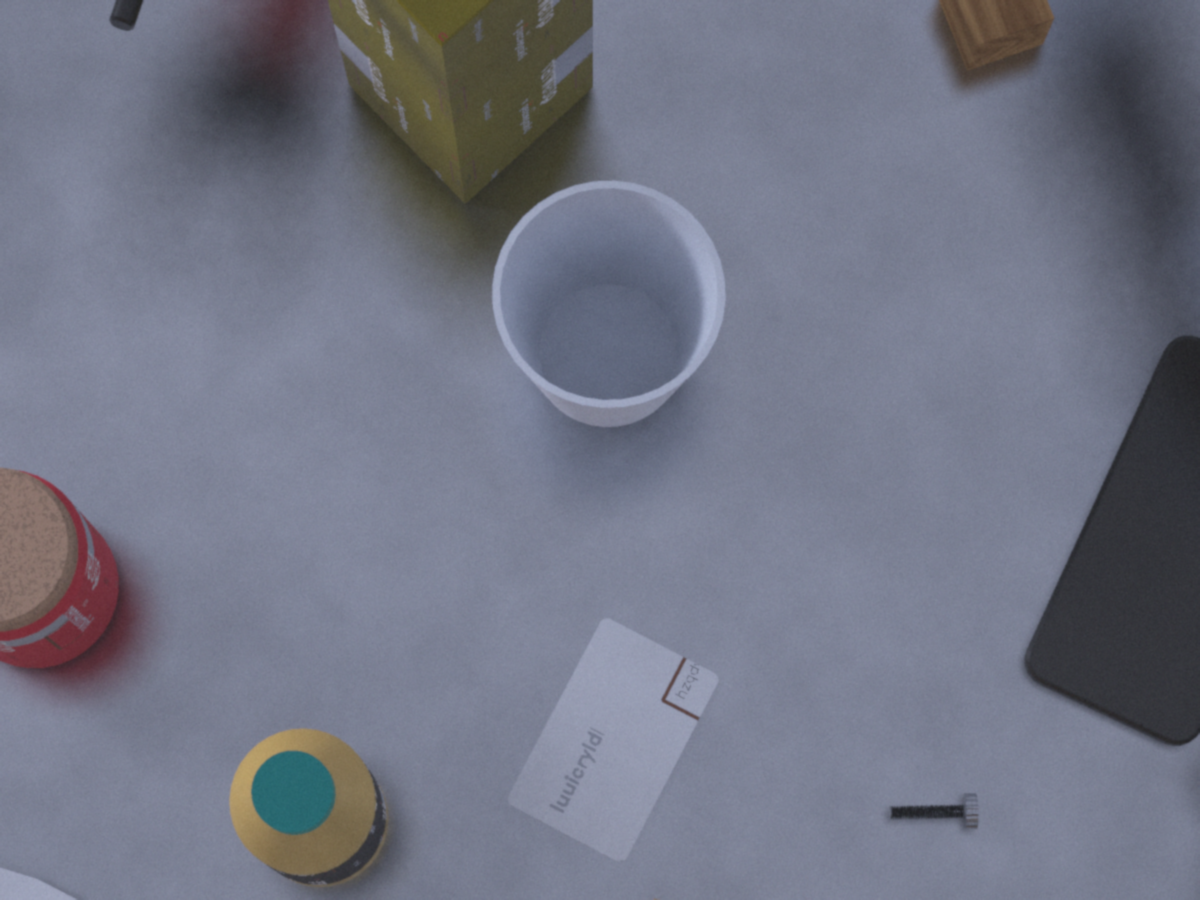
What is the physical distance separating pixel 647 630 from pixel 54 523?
0.826 feet

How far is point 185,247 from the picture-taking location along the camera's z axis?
137.9 centimetres

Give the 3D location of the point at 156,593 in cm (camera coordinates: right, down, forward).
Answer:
(-18.2, 5.9, 135.1)

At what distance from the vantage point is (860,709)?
52.85 inches

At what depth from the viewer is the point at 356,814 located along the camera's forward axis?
1.235m

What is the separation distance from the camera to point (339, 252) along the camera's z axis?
137.8 centimetres

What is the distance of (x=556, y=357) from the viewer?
4.481ft

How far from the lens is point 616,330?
1368mm

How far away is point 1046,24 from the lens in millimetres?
1367

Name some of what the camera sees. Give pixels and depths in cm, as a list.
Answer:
- cup (608, 299): 137.1 cm
- phone (1137, 572): 134.5 cm

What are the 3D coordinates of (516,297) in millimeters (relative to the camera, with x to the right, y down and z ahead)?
(-33, -60, 1303)

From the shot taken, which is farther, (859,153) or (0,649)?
(859,153)

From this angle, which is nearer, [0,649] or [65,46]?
[0,649]

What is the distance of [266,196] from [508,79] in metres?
0.154

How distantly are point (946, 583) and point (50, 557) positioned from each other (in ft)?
1.201

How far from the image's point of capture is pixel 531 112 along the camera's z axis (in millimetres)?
1345

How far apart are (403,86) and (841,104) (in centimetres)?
20.5
